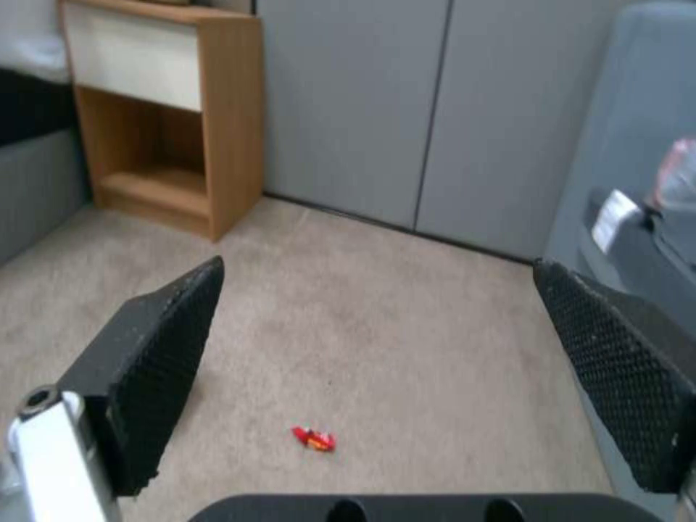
What depth would a depth sensor at the camera report for the tiny red wrapper @ (313, 438)?
Answer: roughly 60.4 centimeters
Where along the depth axis is the spot at (208, 25), counting from the camera?
Answer: roughly 83.0 centimeters
What is the depth value of the spot at (214, 246)?
Answer: roughly 100.9 centimeters
Give me the depth of the spot at (350, 135).
Answer: roughly 116.2 centimeters
How much farther off is the spot at (512, 122) than the spot at (280, 400)?
Answer: roughly 36.5 centimeters
Can you tell me which is farther away, the spot at (193, 156) or the spot at (501, 124)?
Answer: the spot at (193, 156)
